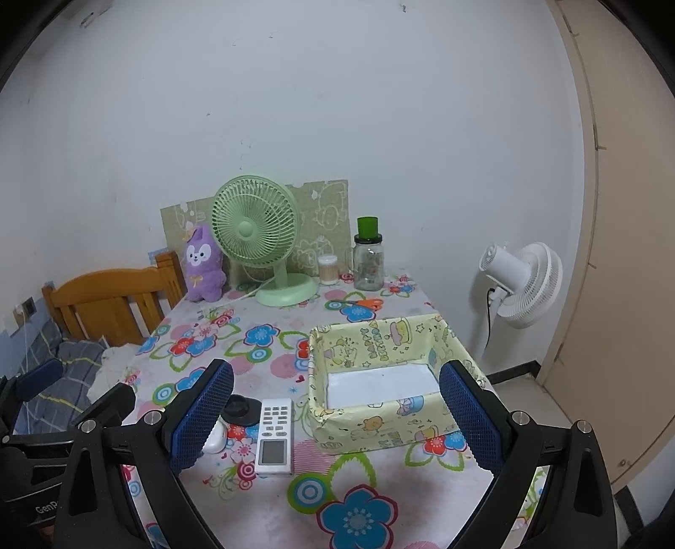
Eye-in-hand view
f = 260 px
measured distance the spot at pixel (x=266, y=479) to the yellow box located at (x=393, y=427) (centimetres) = 16.5
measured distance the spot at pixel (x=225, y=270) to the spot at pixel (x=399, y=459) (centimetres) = 71.2
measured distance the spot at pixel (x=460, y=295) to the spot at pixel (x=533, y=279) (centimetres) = 29.7
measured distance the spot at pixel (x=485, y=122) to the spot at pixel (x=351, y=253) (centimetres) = 63.4
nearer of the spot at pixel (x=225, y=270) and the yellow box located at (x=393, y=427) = yellow box located at (x=393, y=427)
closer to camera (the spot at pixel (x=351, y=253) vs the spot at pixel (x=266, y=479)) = spot at pixel (x=266, y=479)
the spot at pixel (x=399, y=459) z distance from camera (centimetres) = 24.9
